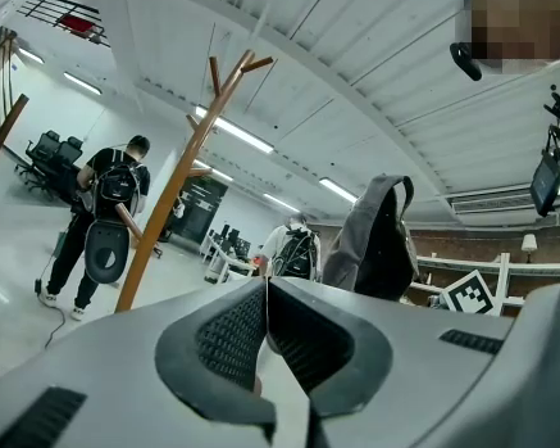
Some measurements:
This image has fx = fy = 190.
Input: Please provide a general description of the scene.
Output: The photo shows a bright indoor workspace with a white ceiling and long strip lights, seen past the gripper's jaws. A wooden rack with branching pegs stands on the left, and a grey fabric item is visible right of centre. Two people wearing dark backpacks are in the background, along with chairs and shelving.
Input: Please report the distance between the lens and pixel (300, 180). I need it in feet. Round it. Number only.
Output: 13
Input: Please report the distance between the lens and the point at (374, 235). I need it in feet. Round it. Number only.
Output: 1
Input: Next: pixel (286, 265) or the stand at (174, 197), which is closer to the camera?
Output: stand at (174, 197)
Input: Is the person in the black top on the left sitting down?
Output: No, that person is standing.
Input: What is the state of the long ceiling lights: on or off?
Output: Switched on
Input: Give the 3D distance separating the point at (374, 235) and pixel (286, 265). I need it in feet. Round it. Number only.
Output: 4
